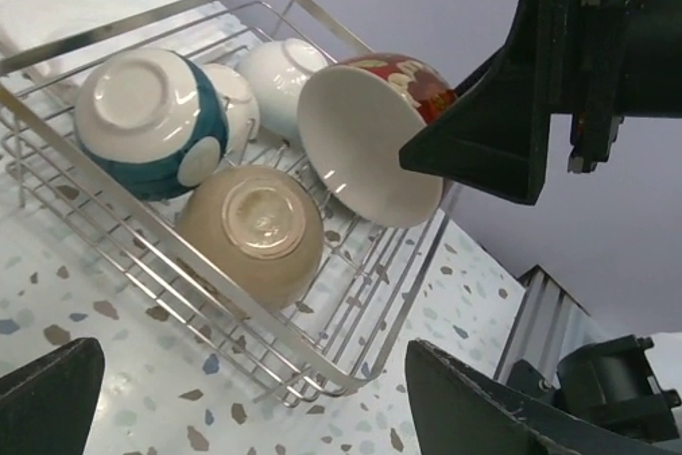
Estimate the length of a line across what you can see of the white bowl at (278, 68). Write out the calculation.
True span: about 9.0 cm
Edge pixels: (261, 118), (291, 40)
Span in pixels = sqrt((291 - 261)^2 + (118 - 40)^2) = 84 px
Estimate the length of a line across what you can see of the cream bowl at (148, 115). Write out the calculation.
True span: about 10.9 cm
Edge pixels: (93, 70), (213, 170)
Span in pixels = sqrt((213 - 93)^2 + (170 - 70)^2) = 156 px
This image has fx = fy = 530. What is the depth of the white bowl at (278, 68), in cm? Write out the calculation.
Depth = focal length * true span / span in pixels = 530 * 9.0 / 84 = 56.8 cm
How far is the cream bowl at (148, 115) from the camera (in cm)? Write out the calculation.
Depth = focal length * true span / span in pixels = 530 * 10.9 / 156 = 37.0 cm
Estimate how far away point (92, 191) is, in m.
0.44
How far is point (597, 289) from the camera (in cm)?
69.6
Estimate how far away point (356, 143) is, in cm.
35.8
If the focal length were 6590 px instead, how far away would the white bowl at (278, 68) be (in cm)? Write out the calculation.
Depth = focal length * true span / span in pixels = 6590 * 9.0 / 84 = 706.1 cm
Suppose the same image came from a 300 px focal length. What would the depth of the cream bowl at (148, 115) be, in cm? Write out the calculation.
Depth = focal length * true span / span in pixels = 300 * 10.9 / 156 = 21.0 cm
